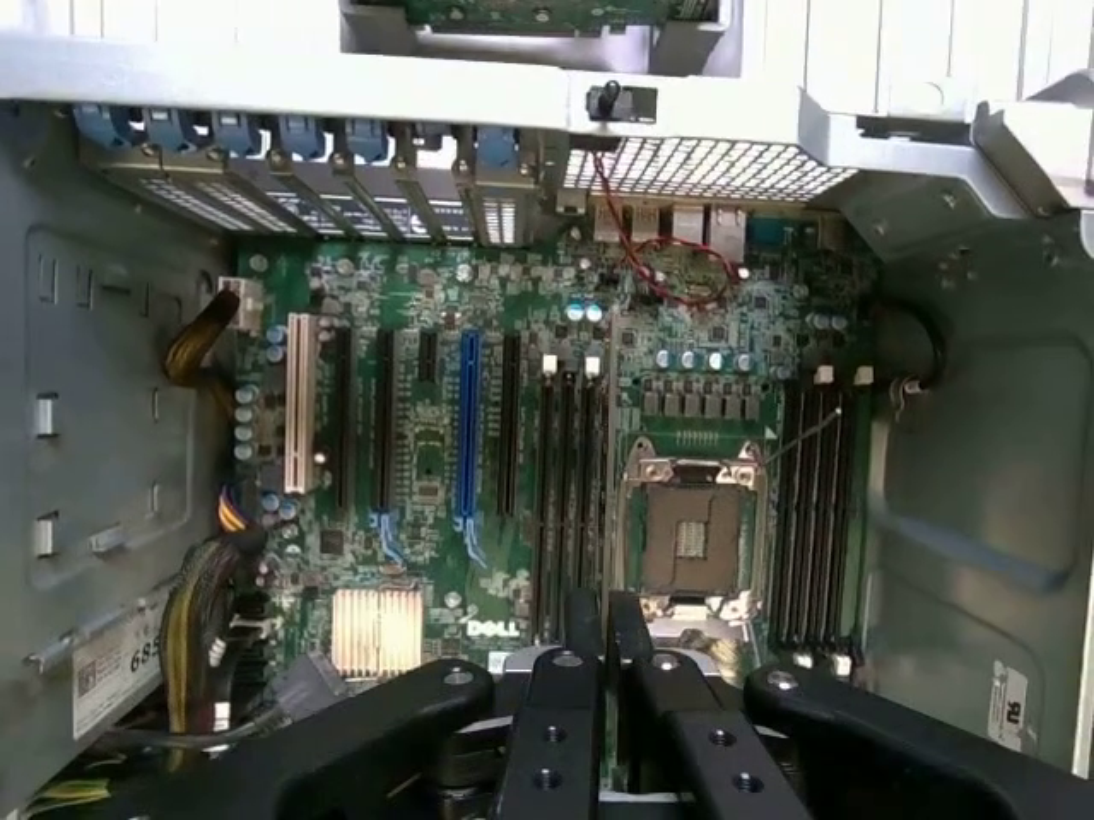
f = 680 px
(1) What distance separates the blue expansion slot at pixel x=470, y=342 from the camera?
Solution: Depth: 33.5 cm.
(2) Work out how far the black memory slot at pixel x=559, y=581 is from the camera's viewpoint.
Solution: 34.2 cm from the camera.
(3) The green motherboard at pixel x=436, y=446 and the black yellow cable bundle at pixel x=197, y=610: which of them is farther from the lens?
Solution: The green motherboard.
